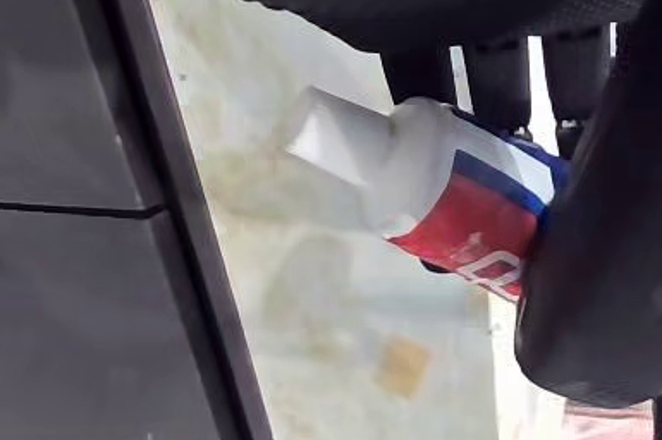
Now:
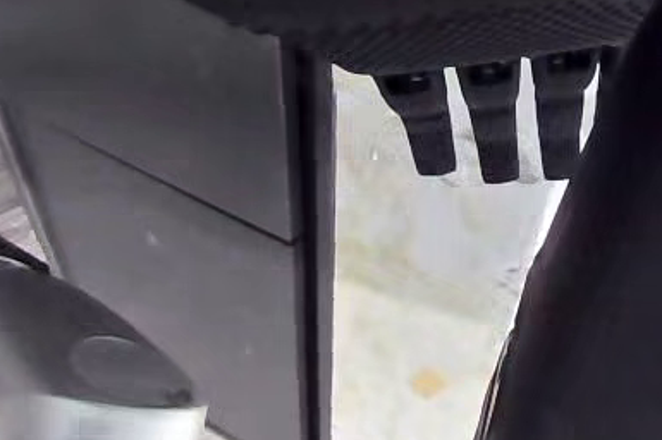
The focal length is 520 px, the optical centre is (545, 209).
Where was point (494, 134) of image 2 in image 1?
moved
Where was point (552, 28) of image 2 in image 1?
on the gripper
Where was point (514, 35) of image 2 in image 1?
on the gripper
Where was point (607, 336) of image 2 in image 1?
on the gripper
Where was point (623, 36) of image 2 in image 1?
on the gripper
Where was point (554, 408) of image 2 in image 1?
on the gripper
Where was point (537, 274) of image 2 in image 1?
on the gripper
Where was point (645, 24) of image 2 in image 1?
on the gripper
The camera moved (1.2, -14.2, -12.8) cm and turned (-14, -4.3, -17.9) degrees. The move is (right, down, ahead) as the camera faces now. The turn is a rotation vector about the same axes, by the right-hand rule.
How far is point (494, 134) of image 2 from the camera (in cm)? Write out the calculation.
In image 1: it moved, so can't triangulate
Depth by eye ≈ 16.4 cm
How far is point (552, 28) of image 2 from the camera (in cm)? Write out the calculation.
In image 1: it moves with the camera, so can't triangulate
Depth by eye ≈ 7.5 cm
